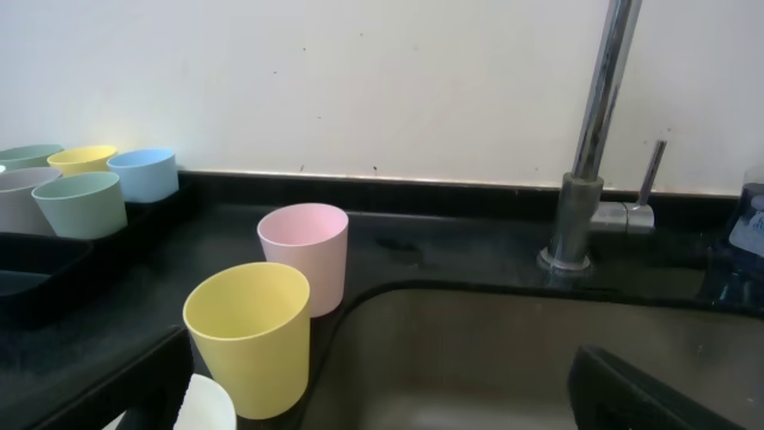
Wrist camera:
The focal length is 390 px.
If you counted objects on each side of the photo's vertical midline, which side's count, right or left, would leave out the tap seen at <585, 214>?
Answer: Left
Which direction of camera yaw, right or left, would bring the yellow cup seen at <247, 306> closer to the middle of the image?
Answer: Left
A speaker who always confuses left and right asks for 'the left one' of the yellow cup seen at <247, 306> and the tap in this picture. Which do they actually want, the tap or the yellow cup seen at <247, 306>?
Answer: The tap
